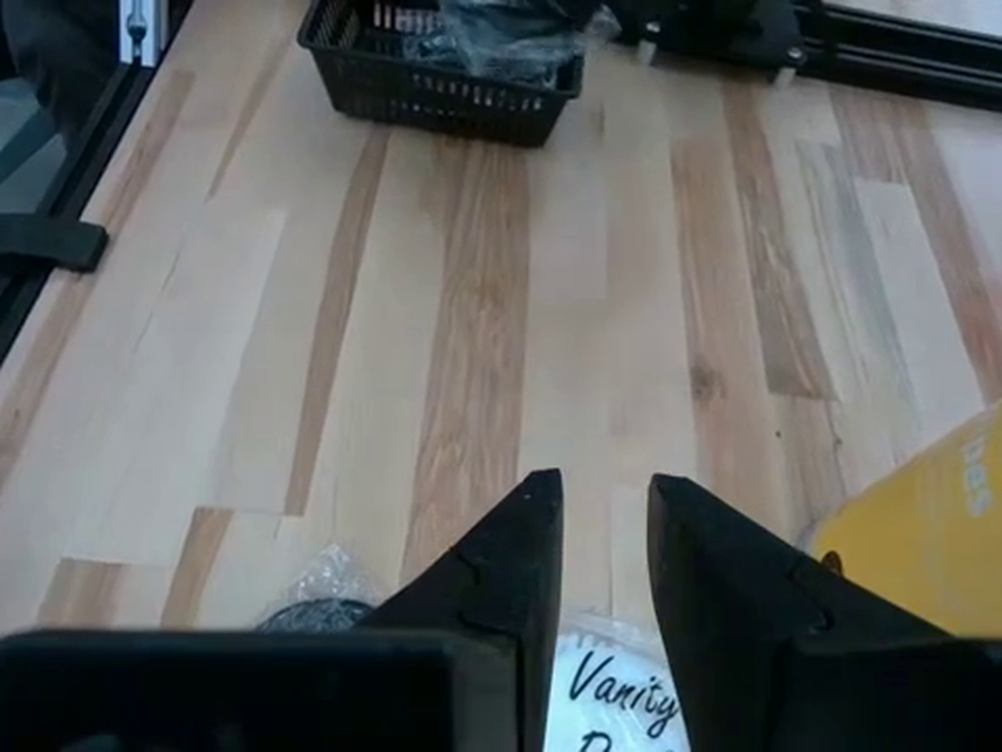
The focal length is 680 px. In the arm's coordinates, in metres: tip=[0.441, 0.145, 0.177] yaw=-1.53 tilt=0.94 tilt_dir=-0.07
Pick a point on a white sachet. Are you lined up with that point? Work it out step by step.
White sachet: pixel (608, 684)
Going straight down, the gripper lands at: (495, 682)
Gap right in the picture ≈ 0.040 m
Gap up in the picture ≈ -0.003 m
Picture right, in the arm's axes = (cos(yaw), sin(yaw)) = (cos(-1.53), sin(-1.53)) = (0.041, -0.999)
Picture up, in the arm's axes = (-sin(yaw), cos(yaw)) = (0.999, 0.041)
Move = gap right × picture right + gap up × picture up = 0.040 × (0.041, -0.999) + (-0.003) × (0.999, 0.041) = (-0.001, -0.040) m
Target = tip + move = (0.441, 0.145) + (-0.001, -0.040) = (0.440, 0.105) m
Length of the move = √((-0.001)² + (-0.040)²) = 0.040 m
Lined up (within 0.02 m)? 0.040 ≥ 0.02, so no
